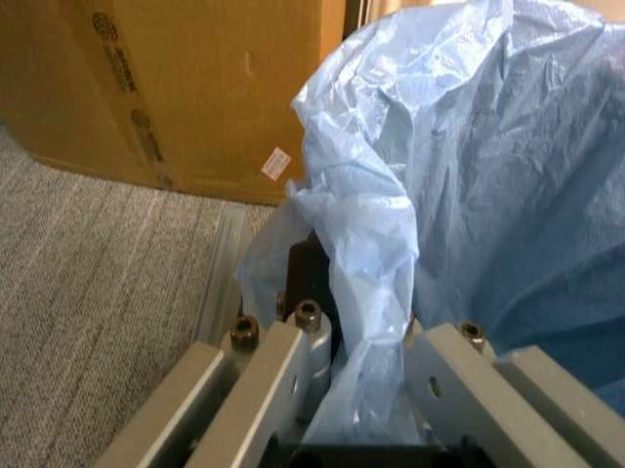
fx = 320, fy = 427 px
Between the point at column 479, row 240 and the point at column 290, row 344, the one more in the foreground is the point at column 290, row 344.
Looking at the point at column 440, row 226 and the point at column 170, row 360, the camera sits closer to the point at column 440, row 226.
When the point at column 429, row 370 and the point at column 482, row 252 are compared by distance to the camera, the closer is the point at column 429, row 370.
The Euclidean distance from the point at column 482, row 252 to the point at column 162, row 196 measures 20 inches.
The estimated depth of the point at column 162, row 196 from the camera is 21 inches.
